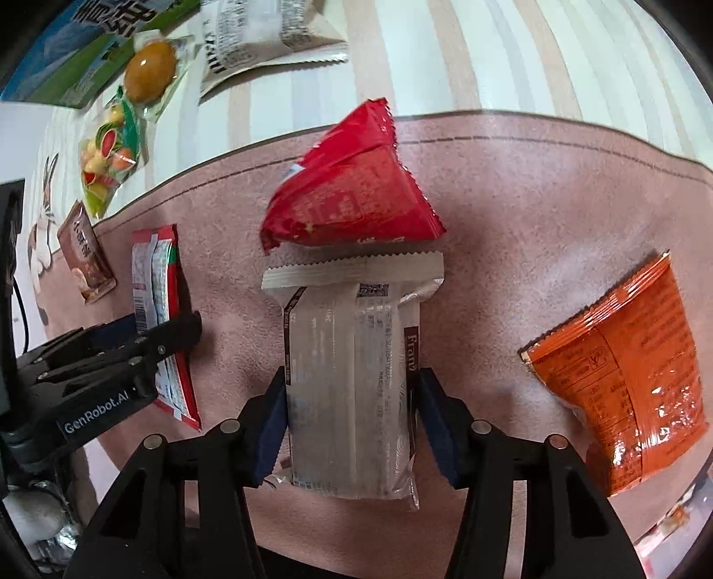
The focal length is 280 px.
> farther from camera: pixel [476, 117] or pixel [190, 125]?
Pixel [190, 125].
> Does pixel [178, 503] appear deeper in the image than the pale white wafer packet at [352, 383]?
No.
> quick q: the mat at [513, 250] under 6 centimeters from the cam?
No.
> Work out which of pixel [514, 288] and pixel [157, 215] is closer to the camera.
Pixel [514, 288].
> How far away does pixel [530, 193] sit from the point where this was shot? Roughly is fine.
10 centimeters.
